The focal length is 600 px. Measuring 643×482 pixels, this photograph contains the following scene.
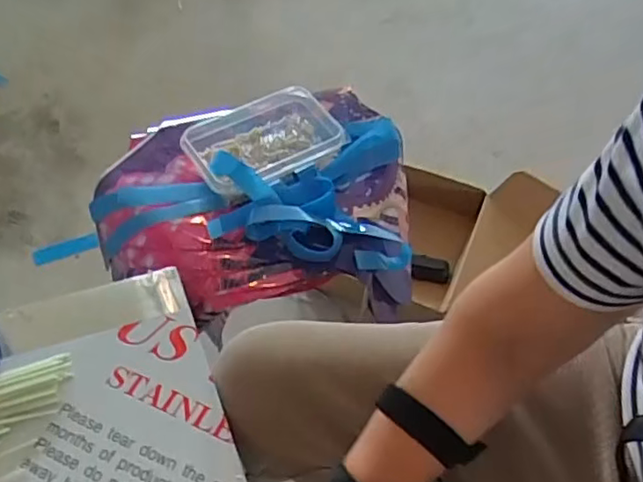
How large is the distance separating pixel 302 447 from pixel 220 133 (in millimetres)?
402

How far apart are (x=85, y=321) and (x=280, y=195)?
25.8 cm

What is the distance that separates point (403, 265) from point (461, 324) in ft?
1.163

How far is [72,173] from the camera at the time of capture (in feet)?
4.509

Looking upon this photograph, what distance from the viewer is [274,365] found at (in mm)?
519

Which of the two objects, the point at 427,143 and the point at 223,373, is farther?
the point at 427,143

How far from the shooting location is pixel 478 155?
1.446 metres

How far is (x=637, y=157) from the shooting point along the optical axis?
29.2 cm

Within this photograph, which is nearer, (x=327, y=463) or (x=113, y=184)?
(x=327, y=463)

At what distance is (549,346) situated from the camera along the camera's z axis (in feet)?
1.221

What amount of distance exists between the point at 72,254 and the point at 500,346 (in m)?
1.011

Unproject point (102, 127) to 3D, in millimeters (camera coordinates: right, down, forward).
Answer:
(-557, -289, 1488)

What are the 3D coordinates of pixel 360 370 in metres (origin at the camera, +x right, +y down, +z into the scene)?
(0.031, 0.110, 0.509)

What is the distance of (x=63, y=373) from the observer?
53.9cm

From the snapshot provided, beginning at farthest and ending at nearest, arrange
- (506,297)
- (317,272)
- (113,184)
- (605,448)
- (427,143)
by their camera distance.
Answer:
(427,143), (113,184), (317,272), (605,448), (506,297)

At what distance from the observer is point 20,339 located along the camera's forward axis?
579mm

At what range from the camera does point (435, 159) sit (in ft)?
4.627

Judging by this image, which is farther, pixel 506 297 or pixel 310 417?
pixel 310 417

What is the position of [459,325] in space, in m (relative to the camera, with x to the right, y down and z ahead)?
(0.085, 0.054, 0.386)

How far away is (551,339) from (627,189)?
0.375 feet

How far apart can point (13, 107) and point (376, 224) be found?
3.844 feet

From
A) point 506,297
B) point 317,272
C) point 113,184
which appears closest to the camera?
point 506,297

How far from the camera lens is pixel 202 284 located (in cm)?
65.4
